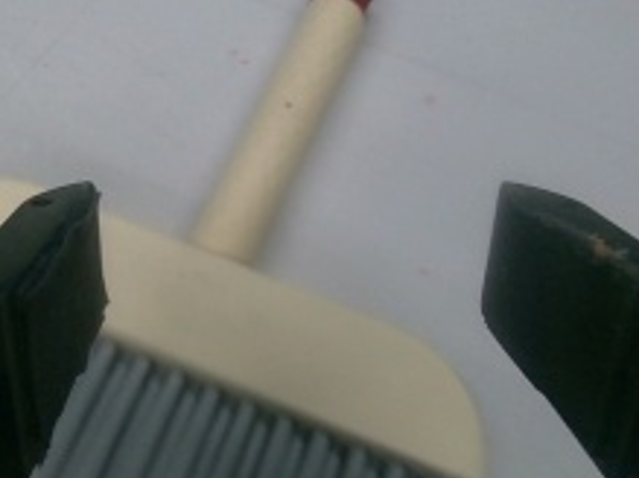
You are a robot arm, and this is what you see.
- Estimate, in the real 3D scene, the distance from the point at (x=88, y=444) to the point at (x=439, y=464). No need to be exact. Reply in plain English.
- The 3D distance between the point at (x=88, y=444) and the point at (x=439, y=464) comes to 0.09 m.
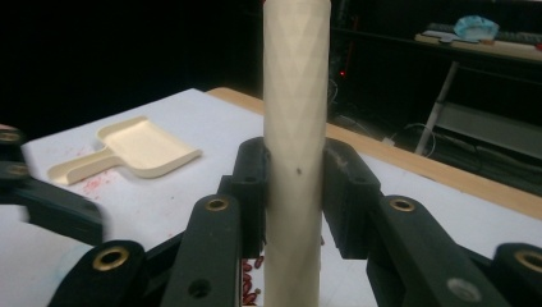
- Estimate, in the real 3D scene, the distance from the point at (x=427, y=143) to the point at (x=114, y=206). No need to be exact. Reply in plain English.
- The 3D distance between the point at (x=427, y=143) and the point at (x=114, y=206) comes to 1.71 m.
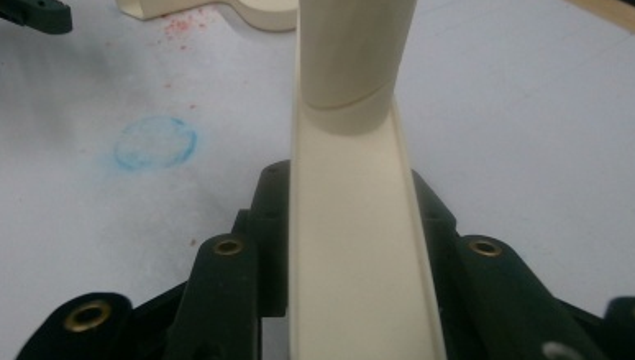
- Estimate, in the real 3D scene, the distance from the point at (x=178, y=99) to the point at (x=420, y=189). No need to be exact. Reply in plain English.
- The 3D distance between the point at (x=178, y=99) and the point at (x=420, y=189) comes to 0.20 m.
